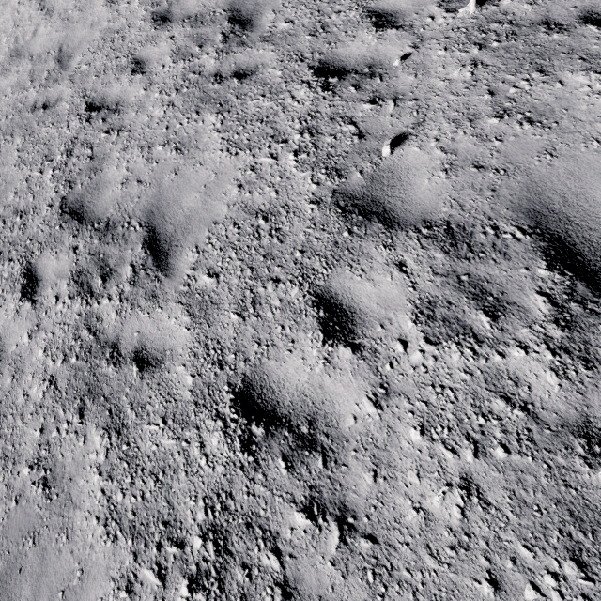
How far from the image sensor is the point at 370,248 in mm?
2840

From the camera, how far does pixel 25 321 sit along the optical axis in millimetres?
3775

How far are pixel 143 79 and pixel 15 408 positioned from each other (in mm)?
5215

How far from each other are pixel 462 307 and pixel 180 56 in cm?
581

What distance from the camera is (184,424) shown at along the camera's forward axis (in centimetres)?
274

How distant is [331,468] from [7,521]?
3199mm

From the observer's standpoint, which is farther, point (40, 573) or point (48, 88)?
point (48, 88)

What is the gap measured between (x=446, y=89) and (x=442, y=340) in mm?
2782

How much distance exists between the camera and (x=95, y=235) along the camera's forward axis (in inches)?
157

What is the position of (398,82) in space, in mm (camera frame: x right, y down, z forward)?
(1137, -2529, 3480)

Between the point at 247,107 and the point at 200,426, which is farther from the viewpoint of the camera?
the point at 247,107

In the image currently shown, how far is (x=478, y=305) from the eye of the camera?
2408 millimetres

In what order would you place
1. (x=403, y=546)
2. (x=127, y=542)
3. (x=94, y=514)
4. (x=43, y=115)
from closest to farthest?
(x=403, y=546) → (x=127, y=542) → (x=94, y=514) → (x=43, y=115)

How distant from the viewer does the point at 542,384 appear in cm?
212

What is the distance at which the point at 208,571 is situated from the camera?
89.9 inches

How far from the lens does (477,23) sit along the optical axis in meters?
3.49

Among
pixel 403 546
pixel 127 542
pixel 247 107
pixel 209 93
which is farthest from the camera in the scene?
pixel 209 93

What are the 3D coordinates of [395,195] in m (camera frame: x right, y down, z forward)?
(0.94, -1.03, 2.96)

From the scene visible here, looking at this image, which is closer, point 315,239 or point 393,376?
point 393,376

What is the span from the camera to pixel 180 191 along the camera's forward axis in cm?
384

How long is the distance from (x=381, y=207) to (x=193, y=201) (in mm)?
2263

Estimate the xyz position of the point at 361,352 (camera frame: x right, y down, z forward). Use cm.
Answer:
(51, 44, 253)

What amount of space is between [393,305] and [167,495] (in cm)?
253
